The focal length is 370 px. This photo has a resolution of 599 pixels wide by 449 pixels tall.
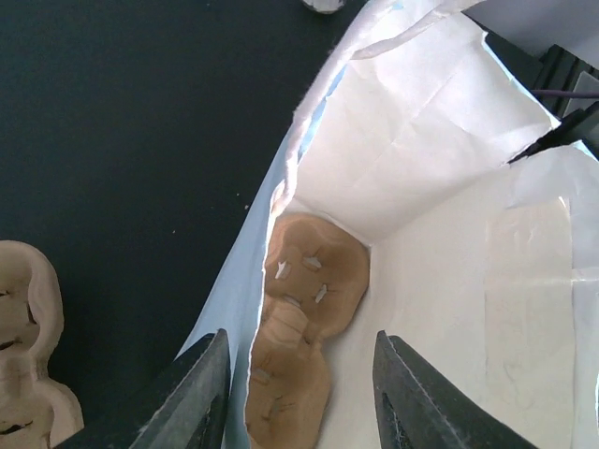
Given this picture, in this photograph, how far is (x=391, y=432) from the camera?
8.3 cm

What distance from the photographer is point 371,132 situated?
246mm

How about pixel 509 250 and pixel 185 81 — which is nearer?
pixel 509 250

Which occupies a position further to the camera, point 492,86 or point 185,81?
point 185,81

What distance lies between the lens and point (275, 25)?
50.9 centimetres

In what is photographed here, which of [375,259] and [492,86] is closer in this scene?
[492,86]

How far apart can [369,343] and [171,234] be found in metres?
0.22

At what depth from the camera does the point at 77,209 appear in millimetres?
365

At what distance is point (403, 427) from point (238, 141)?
0.39 meters

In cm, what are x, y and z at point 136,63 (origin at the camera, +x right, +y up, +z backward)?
(-20.0, 19.9, -44.2)

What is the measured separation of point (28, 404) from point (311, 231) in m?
0.26

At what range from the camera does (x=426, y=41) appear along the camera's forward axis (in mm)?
183

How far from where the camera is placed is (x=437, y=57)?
18.8 centimetres

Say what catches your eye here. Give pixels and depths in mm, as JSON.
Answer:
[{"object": "white bag", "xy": [449, 187], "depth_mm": 254}]

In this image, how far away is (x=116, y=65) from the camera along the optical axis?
43.5 cm

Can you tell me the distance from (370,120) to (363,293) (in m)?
0.19

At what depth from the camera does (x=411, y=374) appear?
0.07m

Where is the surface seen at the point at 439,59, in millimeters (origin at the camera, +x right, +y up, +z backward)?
(72, 87, -188)
